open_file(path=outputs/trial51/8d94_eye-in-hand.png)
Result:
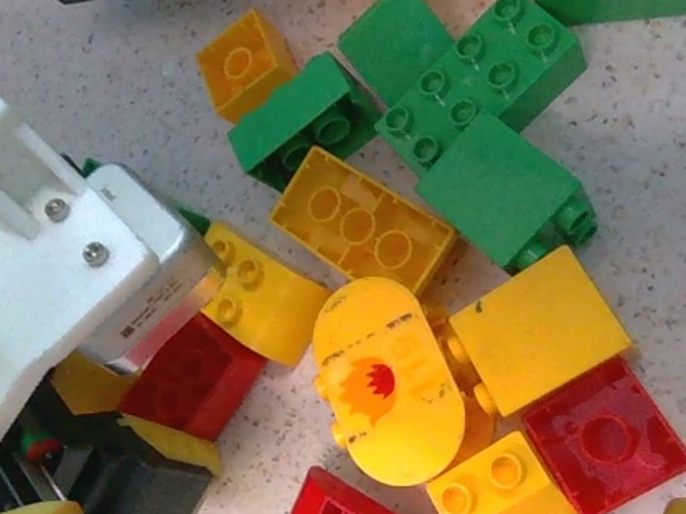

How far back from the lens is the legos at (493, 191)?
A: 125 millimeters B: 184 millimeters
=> B
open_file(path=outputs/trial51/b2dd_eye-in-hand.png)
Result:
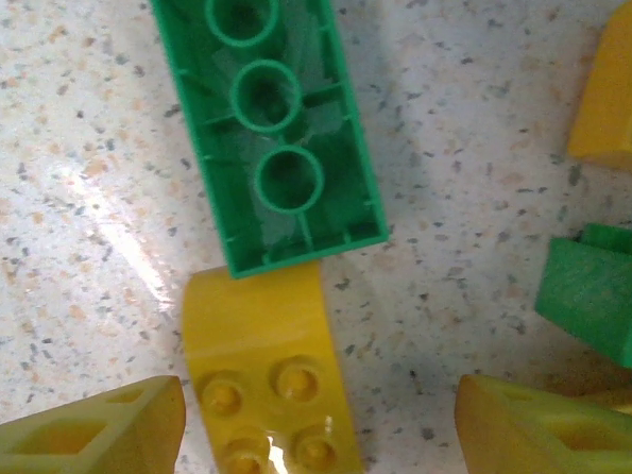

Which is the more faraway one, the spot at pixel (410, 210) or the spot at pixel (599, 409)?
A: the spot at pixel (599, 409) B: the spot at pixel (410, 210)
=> B
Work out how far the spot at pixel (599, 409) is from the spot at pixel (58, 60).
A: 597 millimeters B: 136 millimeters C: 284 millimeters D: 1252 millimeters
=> B
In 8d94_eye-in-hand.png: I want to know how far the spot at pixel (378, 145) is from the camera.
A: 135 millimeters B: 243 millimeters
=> B
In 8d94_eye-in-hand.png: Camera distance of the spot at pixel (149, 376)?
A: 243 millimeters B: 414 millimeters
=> A
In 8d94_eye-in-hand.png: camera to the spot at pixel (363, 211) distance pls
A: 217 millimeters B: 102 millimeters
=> A
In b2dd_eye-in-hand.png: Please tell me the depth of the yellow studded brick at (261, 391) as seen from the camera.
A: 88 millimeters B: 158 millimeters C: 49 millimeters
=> A
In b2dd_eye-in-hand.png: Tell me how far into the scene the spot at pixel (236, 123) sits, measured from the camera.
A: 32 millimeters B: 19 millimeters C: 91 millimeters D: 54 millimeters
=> C
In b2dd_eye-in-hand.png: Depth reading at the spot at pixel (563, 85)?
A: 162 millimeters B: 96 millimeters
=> B
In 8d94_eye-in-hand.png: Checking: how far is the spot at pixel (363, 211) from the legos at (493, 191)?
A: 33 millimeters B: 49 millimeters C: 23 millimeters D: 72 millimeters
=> B
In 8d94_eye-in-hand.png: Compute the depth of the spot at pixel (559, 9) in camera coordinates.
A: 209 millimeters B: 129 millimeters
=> A
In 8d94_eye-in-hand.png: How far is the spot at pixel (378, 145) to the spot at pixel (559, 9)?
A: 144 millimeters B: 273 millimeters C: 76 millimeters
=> C
